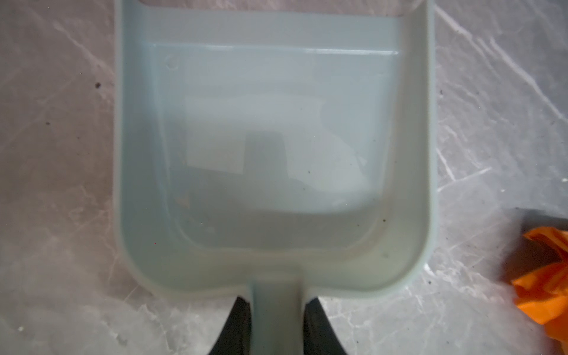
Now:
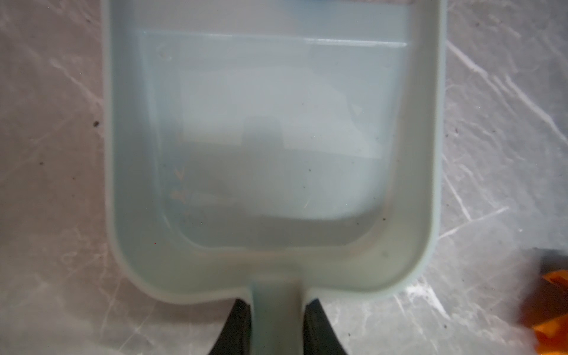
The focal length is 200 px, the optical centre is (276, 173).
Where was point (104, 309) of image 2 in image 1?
[110, 262]
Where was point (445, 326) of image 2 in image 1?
[429, 282]
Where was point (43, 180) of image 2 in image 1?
[50, 139]
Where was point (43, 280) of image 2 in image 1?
[52, 234]
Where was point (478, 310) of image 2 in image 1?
[461, 267]
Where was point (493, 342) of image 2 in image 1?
[475, 297]
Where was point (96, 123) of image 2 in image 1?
[97, 85]
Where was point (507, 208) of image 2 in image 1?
[490, 168]
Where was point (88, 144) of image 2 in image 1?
[91, 104]
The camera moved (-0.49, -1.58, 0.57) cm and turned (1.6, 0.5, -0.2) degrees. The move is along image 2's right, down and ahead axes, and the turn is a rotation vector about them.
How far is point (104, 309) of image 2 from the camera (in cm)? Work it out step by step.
Match in image 1: (110, 262)
Lens distortion: small, but non-square pixels can throw off triangulation
Estimated depth ≈ 9.8 cm
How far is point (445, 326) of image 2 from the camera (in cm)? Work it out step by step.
Match in image 1: (429, 282)
Lens distortion: small, but non-square pixels can throw off triangulation
Estimated depth ≈ 11.0 cm
